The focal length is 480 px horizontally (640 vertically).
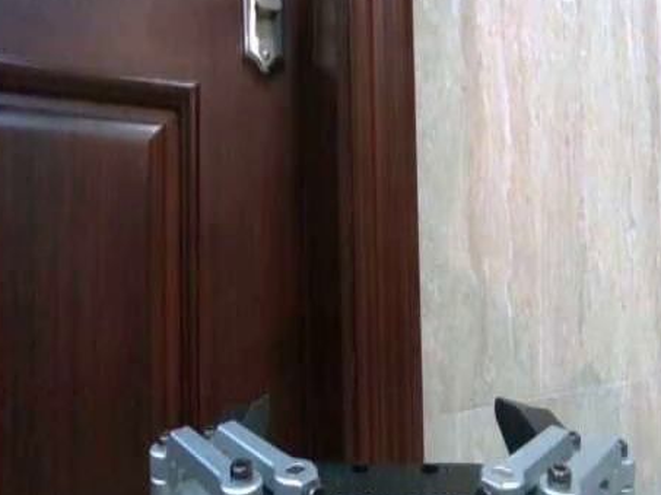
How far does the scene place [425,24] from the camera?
50.8cm

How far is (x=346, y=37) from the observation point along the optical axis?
47.3cm

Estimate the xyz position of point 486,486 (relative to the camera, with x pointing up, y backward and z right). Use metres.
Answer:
(-0.048, -0.123, 0.042)

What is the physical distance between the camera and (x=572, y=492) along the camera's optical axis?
123 millimetres

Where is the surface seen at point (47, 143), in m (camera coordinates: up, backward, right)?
(0.073, -0.460, -0.262)

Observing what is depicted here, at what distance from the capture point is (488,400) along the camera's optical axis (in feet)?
1.686

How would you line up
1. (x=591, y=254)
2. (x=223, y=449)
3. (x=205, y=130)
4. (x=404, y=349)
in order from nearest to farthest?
(x=223, y=449)
(x=404, y=349)
(x=205, y=130)
(x=591, y=254)

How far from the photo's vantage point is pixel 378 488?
0.131m

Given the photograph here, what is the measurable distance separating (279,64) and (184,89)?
0.106 meters

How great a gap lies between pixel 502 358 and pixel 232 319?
0.980 feet

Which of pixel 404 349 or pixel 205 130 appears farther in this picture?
pixel 205 130

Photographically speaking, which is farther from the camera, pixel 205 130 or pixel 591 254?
pixel 591 254

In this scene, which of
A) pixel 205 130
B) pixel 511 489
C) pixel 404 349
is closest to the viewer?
pixel 511 489

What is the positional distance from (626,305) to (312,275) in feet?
1.379

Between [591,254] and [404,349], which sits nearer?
[404,349]

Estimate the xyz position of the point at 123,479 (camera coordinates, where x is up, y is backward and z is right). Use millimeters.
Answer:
(-168, -473, -199)

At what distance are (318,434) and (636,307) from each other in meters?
0.446

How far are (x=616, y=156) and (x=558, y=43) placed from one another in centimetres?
14.3

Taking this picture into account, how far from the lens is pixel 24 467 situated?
44.3 centimetres

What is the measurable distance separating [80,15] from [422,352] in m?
0.418

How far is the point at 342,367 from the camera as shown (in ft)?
1.515

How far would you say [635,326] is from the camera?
60.8 cm

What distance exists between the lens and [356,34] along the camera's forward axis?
467mm
